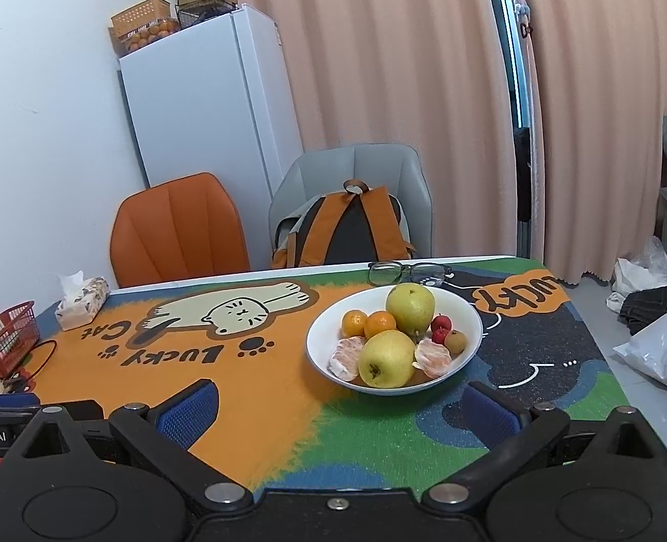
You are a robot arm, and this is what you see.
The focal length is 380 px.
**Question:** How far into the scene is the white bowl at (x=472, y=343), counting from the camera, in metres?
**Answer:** 0.39 m, roughly.

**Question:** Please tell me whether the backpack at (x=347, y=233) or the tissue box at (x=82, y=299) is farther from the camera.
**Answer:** It would be the backpack.

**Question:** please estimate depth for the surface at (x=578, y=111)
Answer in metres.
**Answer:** Roughly 1.34 m from the viewpoint.

